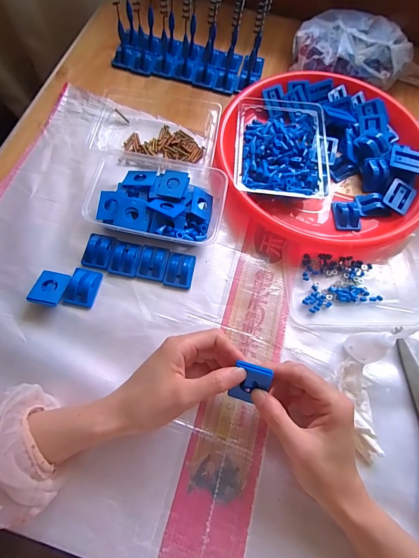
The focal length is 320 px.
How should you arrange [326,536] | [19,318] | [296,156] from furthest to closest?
1. [296,156]
2. [19,318]
3. [326,536]

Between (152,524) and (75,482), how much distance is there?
0.268 feet

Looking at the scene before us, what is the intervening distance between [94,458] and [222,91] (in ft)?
1.78

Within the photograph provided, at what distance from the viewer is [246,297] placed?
0.38 m

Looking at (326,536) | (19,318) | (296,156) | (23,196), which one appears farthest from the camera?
(296,156)

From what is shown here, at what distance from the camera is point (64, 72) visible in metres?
0.50

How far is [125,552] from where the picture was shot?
0.28 m

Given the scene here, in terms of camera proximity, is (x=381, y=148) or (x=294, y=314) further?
(x=381, y=148)

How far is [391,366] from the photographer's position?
373mm

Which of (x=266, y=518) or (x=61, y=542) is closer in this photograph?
(x=61, y=542)

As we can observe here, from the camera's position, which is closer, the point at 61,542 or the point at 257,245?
the point at 61,542

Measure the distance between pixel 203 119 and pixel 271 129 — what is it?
10.9 cm

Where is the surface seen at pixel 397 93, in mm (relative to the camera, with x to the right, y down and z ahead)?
(322, -322, 560)

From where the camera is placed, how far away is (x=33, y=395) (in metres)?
0.29

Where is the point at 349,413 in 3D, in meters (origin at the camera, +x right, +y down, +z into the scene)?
(0.119, 0.115, 0.277)

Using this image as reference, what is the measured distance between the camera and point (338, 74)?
0.49 meters

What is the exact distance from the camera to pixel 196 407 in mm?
335

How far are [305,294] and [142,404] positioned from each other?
9.13 inches

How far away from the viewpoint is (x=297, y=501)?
12.38 inches

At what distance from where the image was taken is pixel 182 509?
0.30 m

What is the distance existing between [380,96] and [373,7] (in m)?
0.24

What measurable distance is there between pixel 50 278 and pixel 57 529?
24.5cm

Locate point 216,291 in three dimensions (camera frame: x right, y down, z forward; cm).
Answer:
(0.7, 1.5, 38.7)
